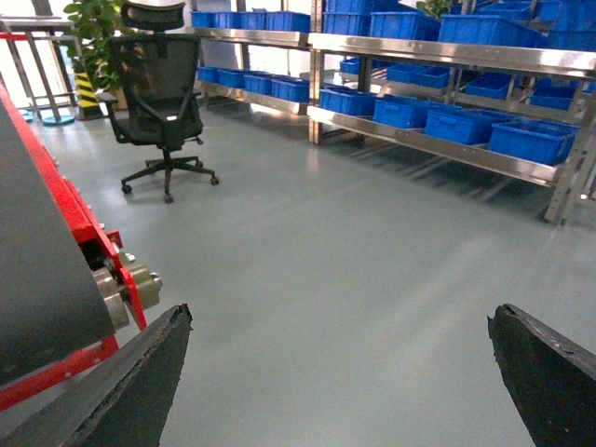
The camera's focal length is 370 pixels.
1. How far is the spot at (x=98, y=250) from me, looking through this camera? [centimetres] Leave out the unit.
57.0
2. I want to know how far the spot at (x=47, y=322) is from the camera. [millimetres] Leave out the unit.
426
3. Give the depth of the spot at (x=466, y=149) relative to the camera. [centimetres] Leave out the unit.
225.5
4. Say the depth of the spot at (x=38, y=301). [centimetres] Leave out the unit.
43.4
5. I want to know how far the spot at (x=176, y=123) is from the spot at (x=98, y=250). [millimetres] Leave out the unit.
1845
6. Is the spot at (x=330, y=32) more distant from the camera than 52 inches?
Yes.
